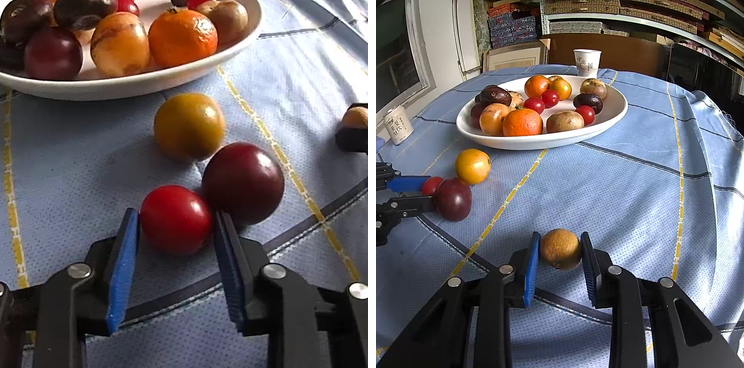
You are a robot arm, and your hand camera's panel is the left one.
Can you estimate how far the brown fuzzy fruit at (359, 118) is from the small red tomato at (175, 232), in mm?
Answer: The distance is about 145 mm.
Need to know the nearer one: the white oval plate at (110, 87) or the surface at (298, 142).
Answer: The white oval plate at (110, 87) is nearer the lens.
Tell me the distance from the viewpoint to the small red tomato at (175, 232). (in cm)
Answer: Roughly 11.5 cm from the viewpoint.
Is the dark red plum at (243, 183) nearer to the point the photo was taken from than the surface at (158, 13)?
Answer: yes
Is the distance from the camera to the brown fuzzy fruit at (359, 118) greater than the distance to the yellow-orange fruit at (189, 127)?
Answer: yes
